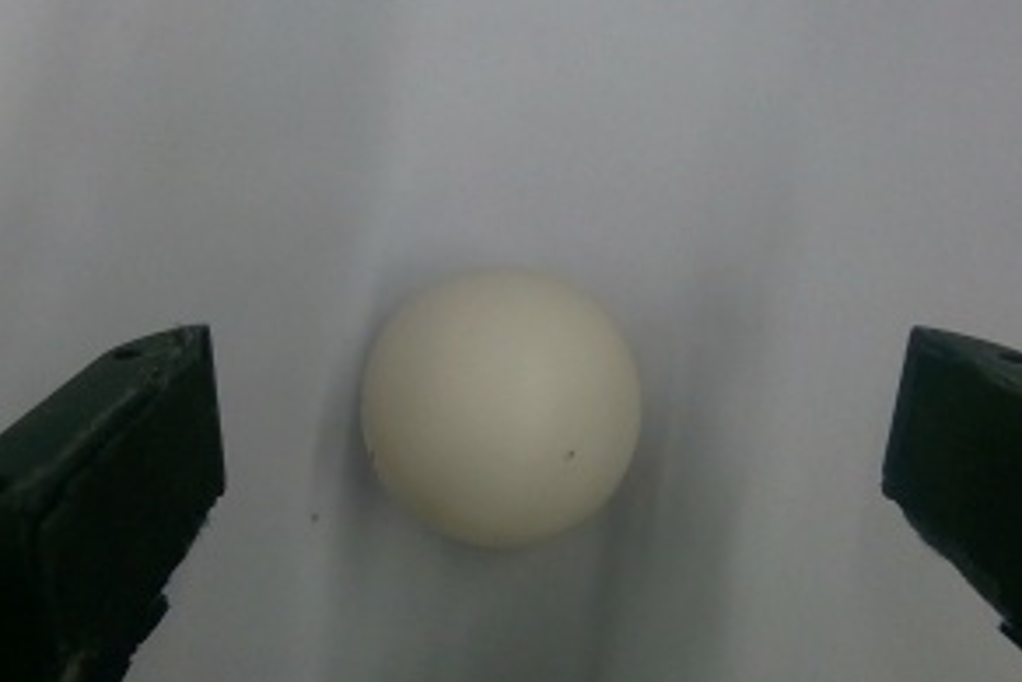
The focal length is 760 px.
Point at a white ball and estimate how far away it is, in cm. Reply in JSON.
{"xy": [505, 414], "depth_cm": 10.0}
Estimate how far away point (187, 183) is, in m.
0.15
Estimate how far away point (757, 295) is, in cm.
13.9
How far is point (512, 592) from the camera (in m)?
0.14
